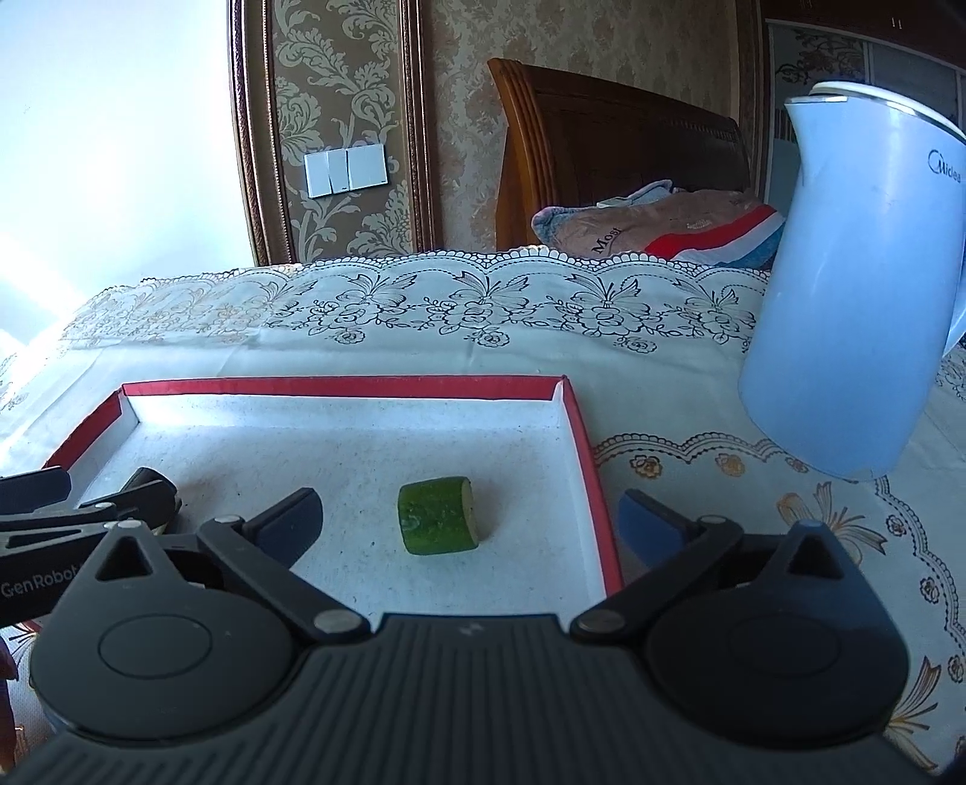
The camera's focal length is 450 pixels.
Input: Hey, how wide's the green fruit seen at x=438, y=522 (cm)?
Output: 3.1cm wide.
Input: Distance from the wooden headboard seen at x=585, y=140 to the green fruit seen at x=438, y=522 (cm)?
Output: Best guess: 122.7cm.
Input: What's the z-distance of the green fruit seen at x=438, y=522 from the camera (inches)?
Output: The depth is 6.9in.
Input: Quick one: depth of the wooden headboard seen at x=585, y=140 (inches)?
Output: Estimated at 43.4in.
